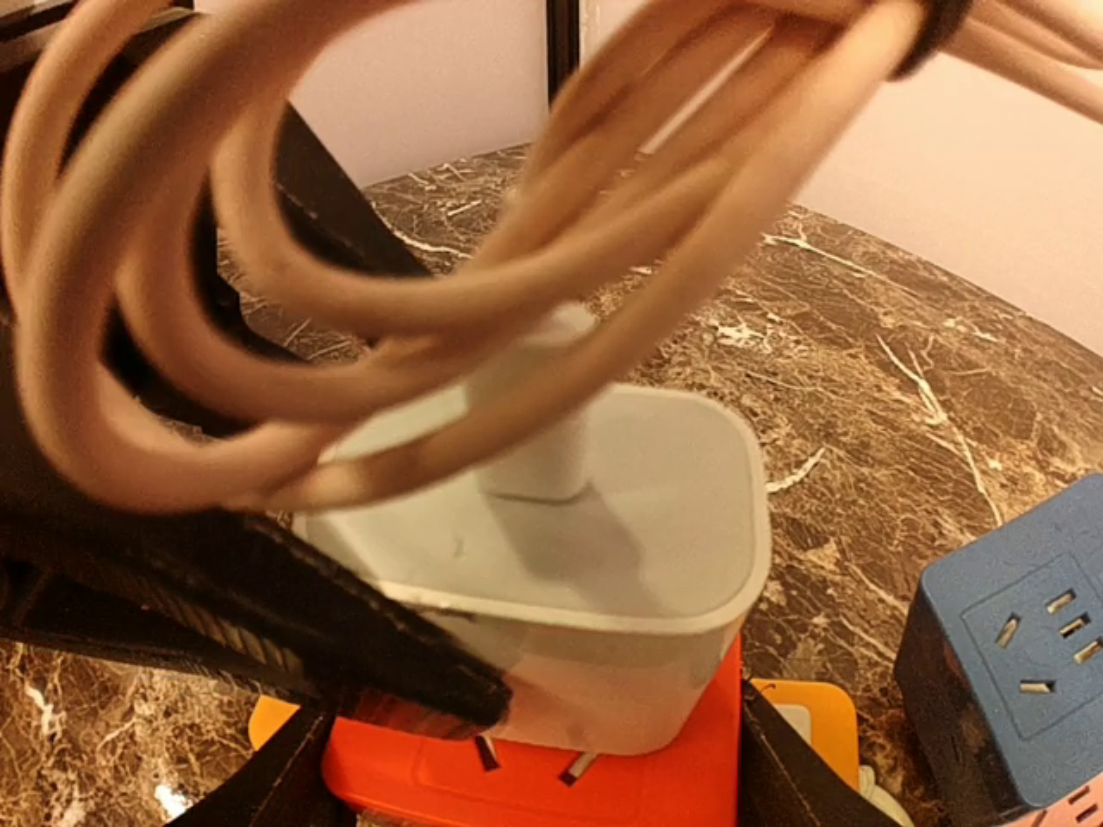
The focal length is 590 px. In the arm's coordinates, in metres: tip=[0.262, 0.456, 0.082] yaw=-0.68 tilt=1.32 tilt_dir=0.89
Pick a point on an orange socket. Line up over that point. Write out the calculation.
Orange socket: at (638, 784)
Spot straight below the gripper: (537, 715)
Offset right in the image: about 0.013 m
Offset up in the image: about -0.019 m
Image right, in the arm's axes = (cos(yaw), sin(yaw)) = (cos(-0.68), sin(-0.68)) = (0.778, -0.629)
Image up, in the arm's axes = (-sin(yaw), cos(yaw)) = (0.629, 0.778)
Move = offset right * image right + offset up * image up = 0.013 * (0.778, -0.629) + (-0.019) * (0.629, 0.778) = (-0.002, -0.023) m
Goal = tip + move = (0.262, 0.456) + (-0.002, -0.023) = (0.260, 0.433) m
Distance to move = sqrt((-0.002)^2 + (-0.023)^2) = 0.023 m
Lined up before moving (within 0.02 m)? 0.023 >= 0.02, so no
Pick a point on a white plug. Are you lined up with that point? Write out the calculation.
White plug: at (604, 552)
Spot straight below the gripper: (537, 715)
Offset right in the image: about 0.006 m
Offset up in the image: about -0.008 m, after correcting for the viewing angle (in raw pixels, the point is above the landing spot)
Image right, in the arm's axes = (cos(yaw), sin(yaw)) = (cos(-0.68), sin(-0.68)) = (0.778, -0.629)
Image up, in the arm's axes = (-sin(yaw), cos(yaw)) = (0.629, 0.778)
Move = offset right * image right + offset up * image up = 0.006 * (0.778, -0.629) + (-0.008) * (0.629, 0.778) = (0.000, -0.010) m
Goal = tip + move = (0.262, 0.456) + (0.000, -0.010) = (0.262, 0.446) m
Distance to move = sqrt(0.000^2 + (-0.010)^2) = 0.010 m
Lined up (within 0.02 m)? 0.010 < 0.02, so yes
